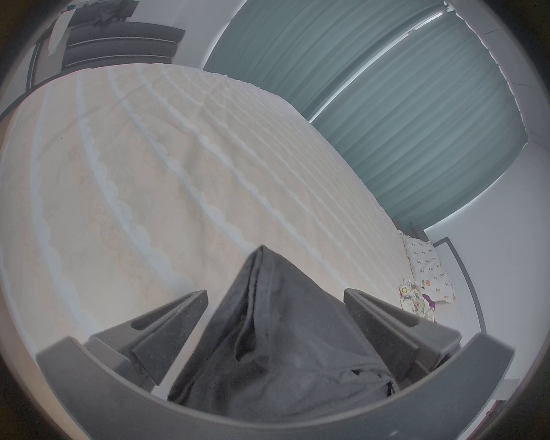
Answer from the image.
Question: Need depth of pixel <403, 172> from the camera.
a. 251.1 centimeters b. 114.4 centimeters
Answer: b

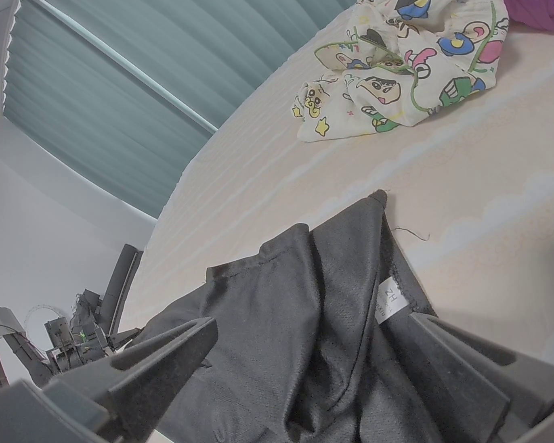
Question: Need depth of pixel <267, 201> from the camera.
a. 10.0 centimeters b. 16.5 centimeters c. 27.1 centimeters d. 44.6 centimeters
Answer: c

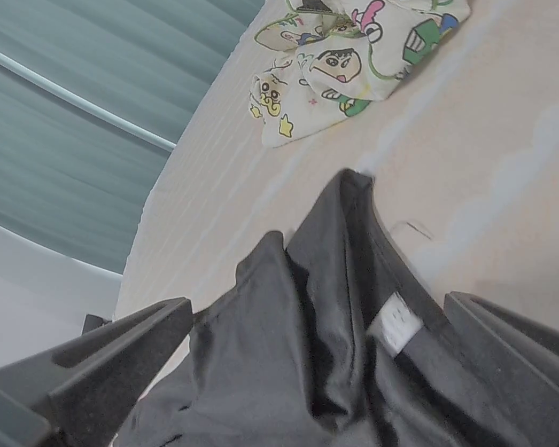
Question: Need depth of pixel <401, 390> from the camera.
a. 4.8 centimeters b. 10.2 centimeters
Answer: b

